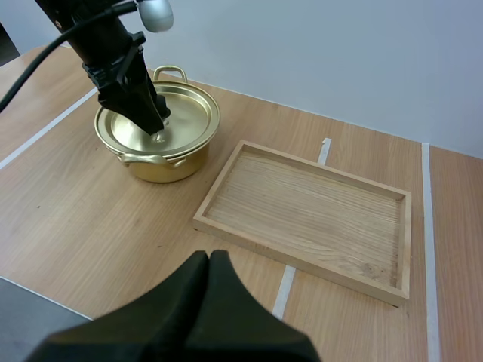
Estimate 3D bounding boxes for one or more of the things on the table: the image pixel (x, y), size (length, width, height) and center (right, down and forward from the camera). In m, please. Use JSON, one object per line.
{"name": "wooden tray", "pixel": [353, 232], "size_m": [0.258, 0.163, 0.025], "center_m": [0.088, 0.042, 0.392]}

